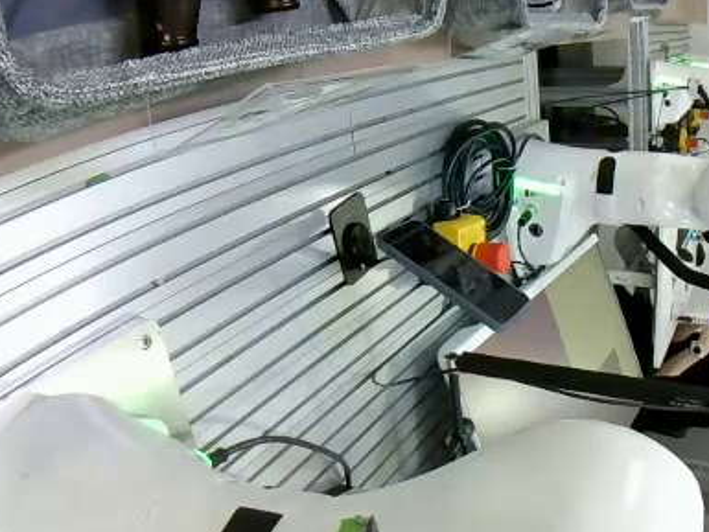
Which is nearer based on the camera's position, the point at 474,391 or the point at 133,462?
the point at 133,462

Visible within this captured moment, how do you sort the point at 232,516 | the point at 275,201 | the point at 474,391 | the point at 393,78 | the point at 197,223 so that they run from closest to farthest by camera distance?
1. the point at 232,516
2. the point at 197,223
3. the point at 275,201
4. the point at 393,78
5. the point at 474,391

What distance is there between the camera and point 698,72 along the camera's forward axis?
179.9cm

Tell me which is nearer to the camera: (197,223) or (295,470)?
(197,223)

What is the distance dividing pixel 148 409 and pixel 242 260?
152mm

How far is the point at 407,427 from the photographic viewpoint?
2.647 feet

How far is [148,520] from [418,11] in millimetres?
314

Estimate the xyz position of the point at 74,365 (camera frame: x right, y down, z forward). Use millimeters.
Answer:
(-196, 64, 434)

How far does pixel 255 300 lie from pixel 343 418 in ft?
0.624

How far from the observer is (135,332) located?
47.1 cm

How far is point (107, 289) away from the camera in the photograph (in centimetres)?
45.7

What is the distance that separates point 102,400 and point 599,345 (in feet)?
3.516

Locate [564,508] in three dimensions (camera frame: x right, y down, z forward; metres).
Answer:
(0.075, 0.087, 0.220)

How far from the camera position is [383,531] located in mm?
253

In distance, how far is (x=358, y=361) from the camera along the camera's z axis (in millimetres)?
717

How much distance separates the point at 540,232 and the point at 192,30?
75.6cm

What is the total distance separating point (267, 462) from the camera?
1.997ft

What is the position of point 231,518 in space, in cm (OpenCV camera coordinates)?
(-6.0, 11.5, 29.2)

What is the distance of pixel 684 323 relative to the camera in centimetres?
225.0

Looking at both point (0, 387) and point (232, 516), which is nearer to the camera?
point (232, 516)

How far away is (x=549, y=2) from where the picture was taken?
622 millimetres

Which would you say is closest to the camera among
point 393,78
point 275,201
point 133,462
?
point 133,462

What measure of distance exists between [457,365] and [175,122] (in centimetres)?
38.5
